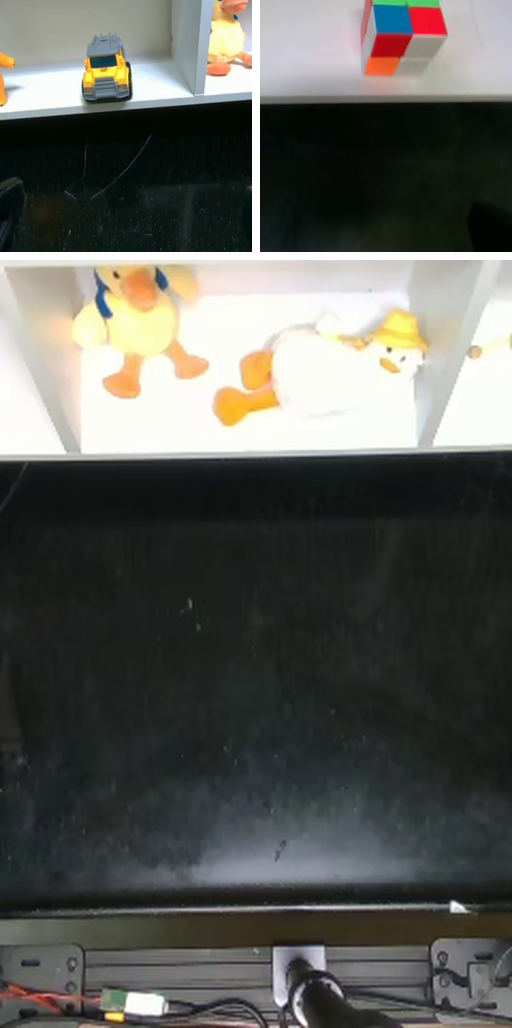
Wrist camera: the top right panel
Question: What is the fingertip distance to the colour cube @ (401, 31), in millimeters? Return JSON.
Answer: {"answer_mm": 108}

